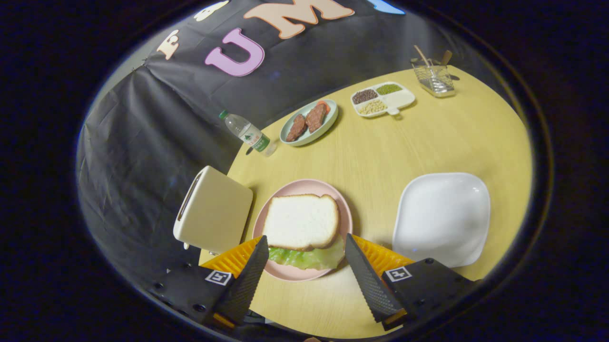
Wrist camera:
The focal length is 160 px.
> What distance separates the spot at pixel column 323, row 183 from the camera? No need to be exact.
roughly 257 millimetres
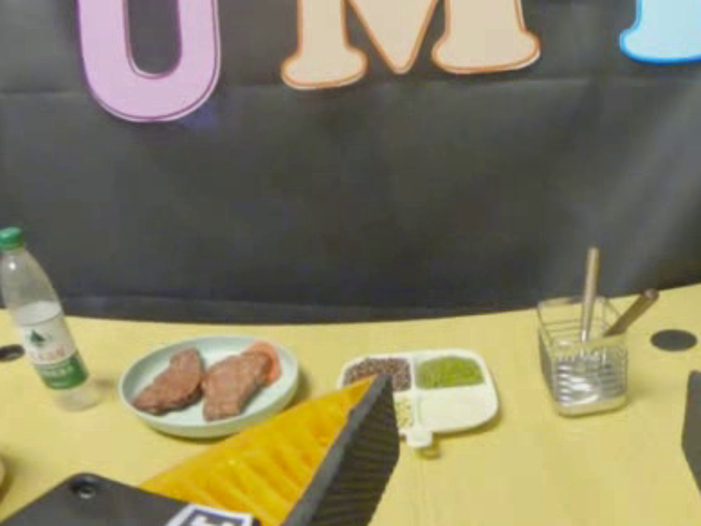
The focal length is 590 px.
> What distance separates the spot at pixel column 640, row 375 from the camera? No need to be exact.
roughly 583 millimetres
